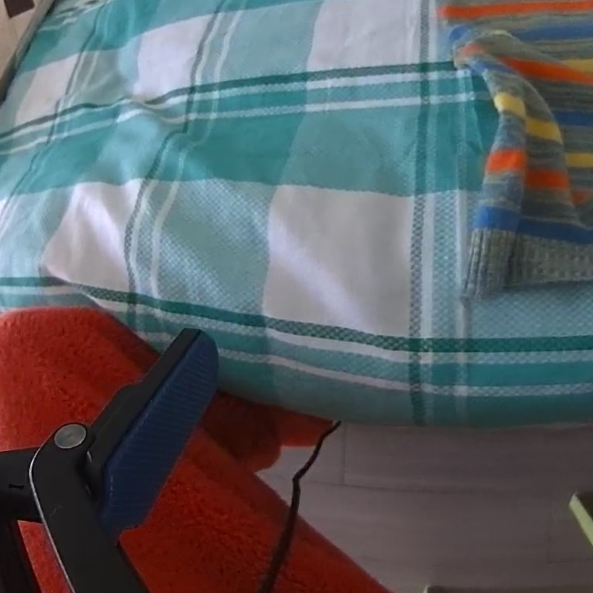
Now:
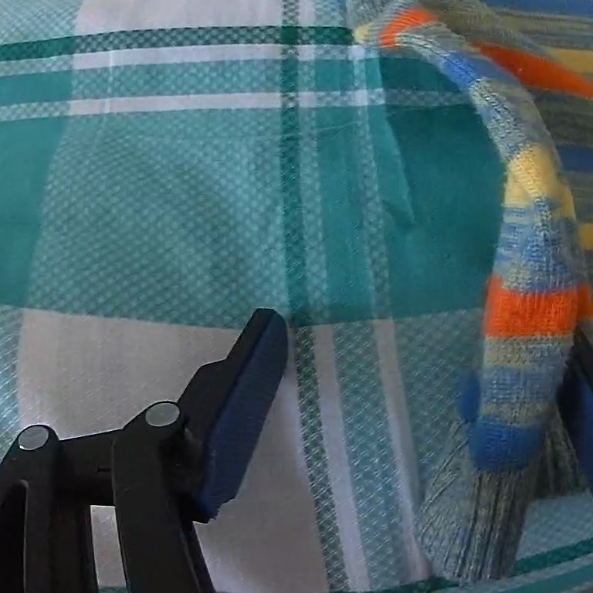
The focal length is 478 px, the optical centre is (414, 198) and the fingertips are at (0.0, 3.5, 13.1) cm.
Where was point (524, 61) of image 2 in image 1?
[540, 67]
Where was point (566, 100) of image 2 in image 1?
[571, 86]
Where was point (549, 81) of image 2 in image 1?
[557, 76]
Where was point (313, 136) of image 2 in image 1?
[435, 115]
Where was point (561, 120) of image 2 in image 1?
[566, 97]
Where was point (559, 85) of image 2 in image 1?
[565, 78]
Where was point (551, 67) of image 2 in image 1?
[562, 69]
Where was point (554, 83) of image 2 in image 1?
[561, 77]
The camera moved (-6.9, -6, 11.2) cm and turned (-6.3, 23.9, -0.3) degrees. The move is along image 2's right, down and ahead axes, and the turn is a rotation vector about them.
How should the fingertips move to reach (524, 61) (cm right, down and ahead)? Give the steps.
In image 1: (540, 67)
Lens distortion: small
Without the rotation = (540, 67) rotated by (6.3, -23.9, 0.3) degrees = (339, 12)
Parallax in x = 339 - 524 = -185 px
Pixels from centre = 339 - 414 = -75 px
Depth = (focal length * move right - pixels from centre * move ahead) / parallax = (478 * (-6.9) - (-75) * 11.2) / (-185) = (-3298.2 - (-840)) / (-185) = -2458.2 / (-185) = 13.3 cm
Right of the camera ≈ 3.2 cm
Down from the camera ≈ -4.0 cm
Offset = (right, down, depth) - fingertips = (3.2, -4.0, 13.3) - (0.0, 3.5, 13.1) = (3.2, -7.5, 0.2) cm
Between the fingers? no
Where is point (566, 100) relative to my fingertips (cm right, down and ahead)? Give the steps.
In image 1: (571, 86)
Lens distortion: small
Without the rotation = (571, 86) rotated by (6.3, -23.9, 0.3) degrees = (368, 35)
Parallax in x = 368 - 566 = -198 px
Pixels from centre = 368 - 414 = -46 px
Depth = (focal length * move right - pixels from centre * move ahead) / parallax = (478 * (-6.9) - (-46) * 11.2) / (-198) = (-3298.2 - (-515.2)) / (-198) = -2783 / (-198) = 14.1 cm
Right of the camera ≈ 4.7 cm
Down from the camera ≈ -3.0 cm
Offset = (right, down, depth) - fingertips = (4.7, -3.0, 14.1) - (0.0, 3.5, 13.1) = (4.7, -6.5, 1.0) cm
Between the fingers? no
